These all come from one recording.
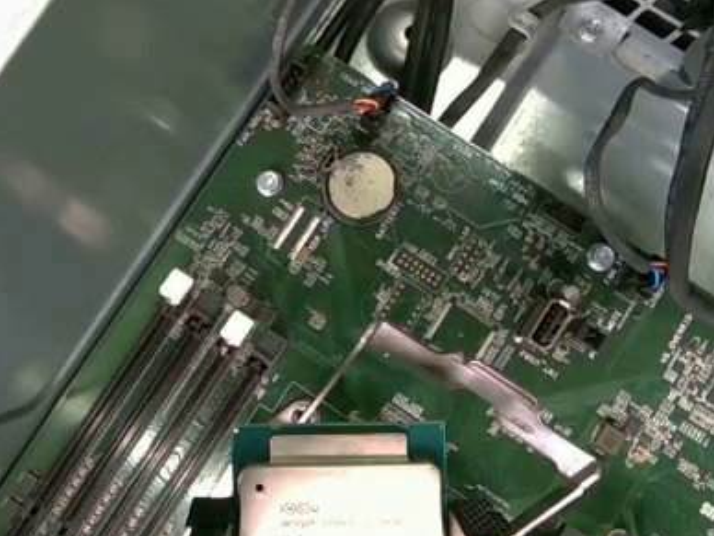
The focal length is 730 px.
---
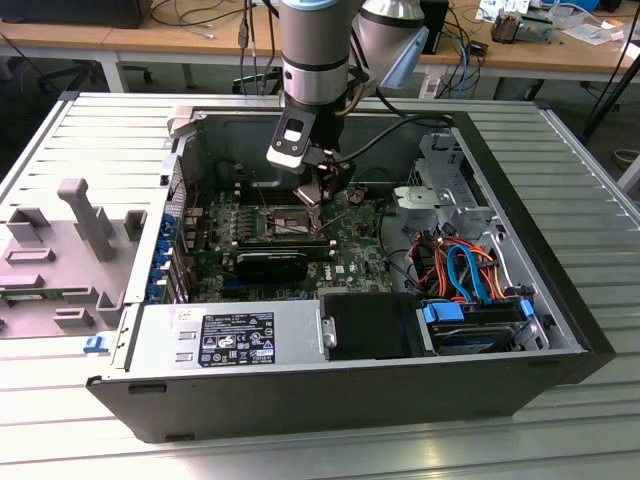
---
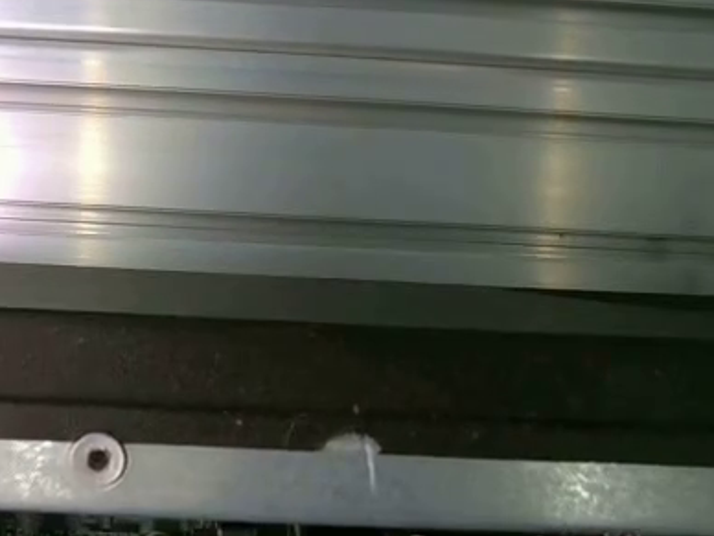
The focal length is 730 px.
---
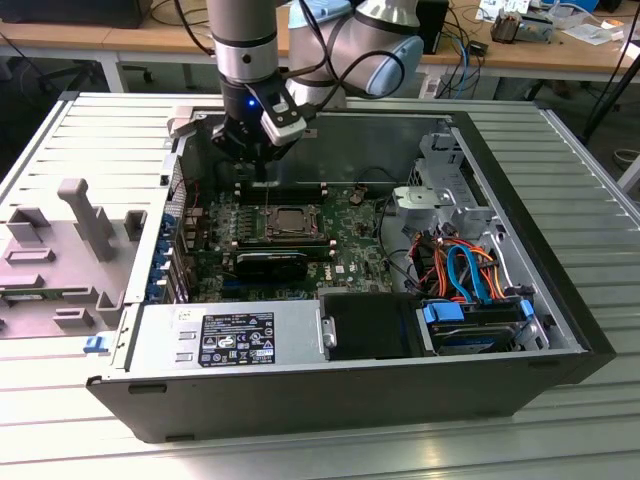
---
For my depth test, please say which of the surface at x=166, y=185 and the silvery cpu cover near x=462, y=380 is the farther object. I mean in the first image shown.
The silvery cpu cover near x=462, y=380

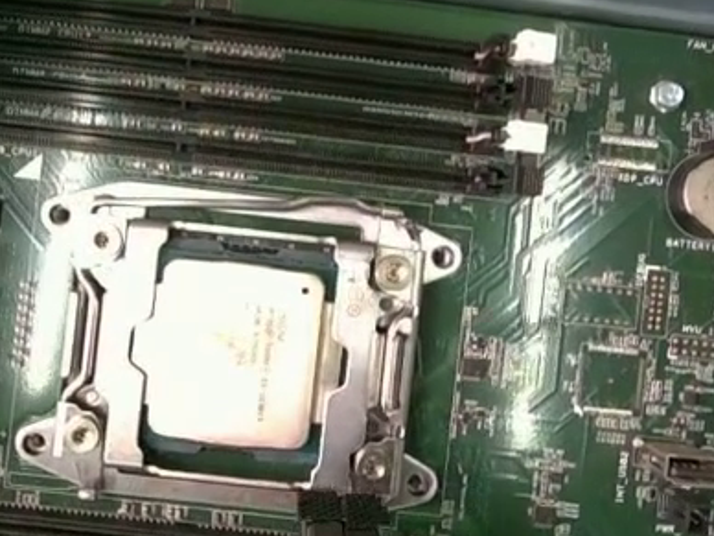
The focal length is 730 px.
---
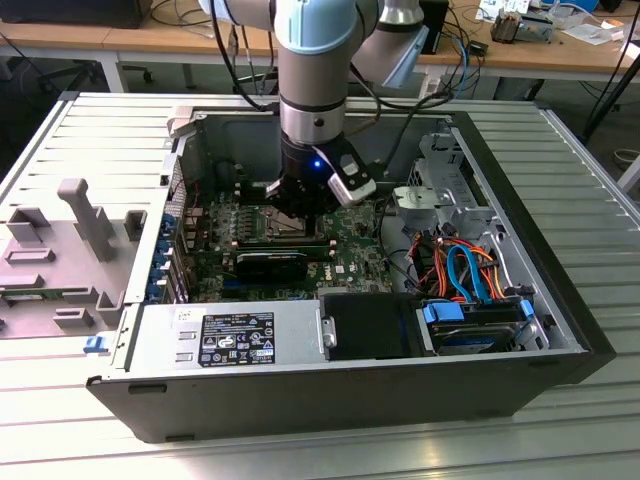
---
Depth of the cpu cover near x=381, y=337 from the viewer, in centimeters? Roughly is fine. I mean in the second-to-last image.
18 centimetres

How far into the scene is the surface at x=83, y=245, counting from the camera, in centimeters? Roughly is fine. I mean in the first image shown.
16 centimetres

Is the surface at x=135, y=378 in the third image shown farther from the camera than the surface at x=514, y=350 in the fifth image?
No

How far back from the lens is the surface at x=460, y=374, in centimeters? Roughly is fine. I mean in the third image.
7 centimetres

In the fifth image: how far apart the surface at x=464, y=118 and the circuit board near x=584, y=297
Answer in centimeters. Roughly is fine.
5 centimetres

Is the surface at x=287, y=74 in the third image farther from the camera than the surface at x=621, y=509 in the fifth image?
Yes

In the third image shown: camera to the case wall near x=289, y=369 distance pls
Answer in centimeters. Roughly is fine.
7 centimetres

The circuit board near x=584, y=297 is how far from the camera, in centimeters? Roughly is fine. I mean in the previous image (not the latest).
19 centimetres

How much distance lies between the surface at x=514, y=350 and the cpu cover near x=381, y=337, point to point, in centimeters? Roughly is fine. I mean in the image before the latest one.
3 centimetres

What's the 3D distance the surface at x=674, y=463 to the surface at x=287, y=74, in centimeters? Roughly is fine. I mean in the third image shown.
20 centimetres

